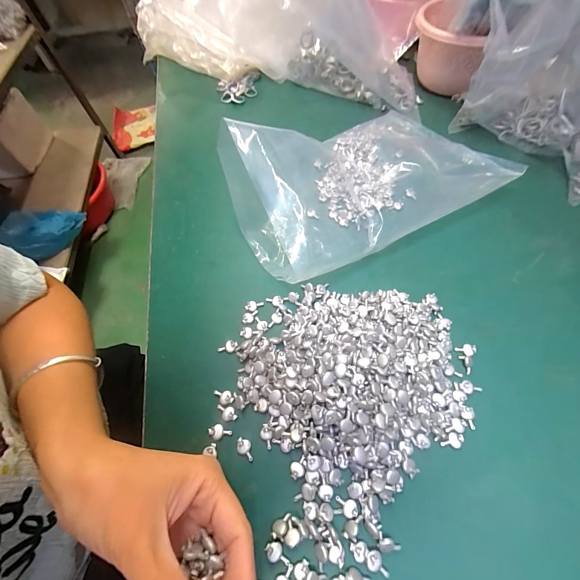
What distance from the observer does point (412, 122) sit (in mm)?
414

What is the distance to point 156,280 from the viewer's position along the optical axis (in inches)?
12.27

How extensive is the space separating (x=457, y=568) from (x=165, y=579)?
18.4 centimetres

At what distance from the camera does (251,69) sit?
505 mm

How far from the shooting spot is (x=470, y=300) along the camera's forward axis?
284 millimetres

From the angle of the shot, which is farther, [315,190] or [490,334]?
[315,190]

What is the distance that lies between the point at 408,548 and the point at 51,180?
169.1cm

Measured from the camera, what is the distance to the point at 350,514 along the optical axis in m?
0.203

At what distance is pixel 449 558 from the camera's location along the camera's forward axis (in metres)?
0.195

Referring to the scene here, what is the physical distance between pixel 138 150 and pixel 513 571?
6.388ft

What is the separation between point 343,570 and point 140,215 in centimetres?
152.9

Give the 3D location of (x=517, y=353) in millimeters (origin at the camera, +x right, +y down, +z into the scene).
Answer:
(200, 56, 258)

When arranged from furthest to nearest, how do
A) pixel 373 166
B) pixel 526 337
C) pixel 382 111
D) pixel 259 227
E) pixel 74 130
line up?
pixel 74 130, pixel 382 111, pixel 373 166, pixel 259 227, pixel 526 337

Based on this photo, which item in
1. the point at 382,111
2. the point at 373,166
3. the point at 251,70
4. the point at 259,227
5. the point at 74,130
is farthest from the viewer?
the point at 74,130

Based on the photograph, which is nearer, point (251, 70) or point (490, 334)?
point (490, 334)

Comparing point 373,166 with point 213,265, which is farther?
point 373,166

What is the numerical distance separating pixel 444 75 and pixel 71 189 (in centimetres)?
149.3

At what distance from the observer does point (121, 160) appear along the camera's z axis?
1.556m

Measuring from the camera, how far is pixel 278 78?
0.505 meters

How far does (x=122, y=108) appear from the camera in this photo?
186.4 centimetres

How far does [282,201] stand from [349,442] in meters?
0.213

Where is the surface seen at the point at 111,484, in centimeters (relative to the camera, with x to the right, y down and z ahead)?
(-9.3, 10.1, 15.3)

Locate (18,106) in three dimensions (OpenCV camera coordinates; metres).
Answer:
(-1.145, -0.775, 1.237)
